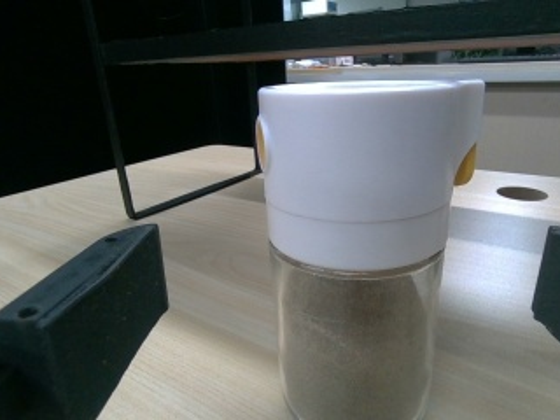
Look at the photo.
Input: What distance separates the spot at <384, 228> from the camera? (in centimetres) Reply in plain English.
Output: The spot at <384, 228> is at a depth of 11.8 cm.
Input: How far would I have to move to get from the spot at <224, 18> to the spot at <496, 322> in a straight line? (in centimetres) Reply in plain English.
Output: The straight-line distance between the spot at <224, 18> and the spot at <496, 322> is 152.6 cm.
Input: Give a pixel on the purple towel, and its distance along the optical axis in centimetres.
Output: I don't see the purple towel anywhere in the frame.
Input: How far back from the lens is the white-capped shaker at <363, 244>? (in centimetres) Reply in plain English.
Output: Judging by eye, the white-capped shaker at <363, 244> is 12.0 cm from the camera.
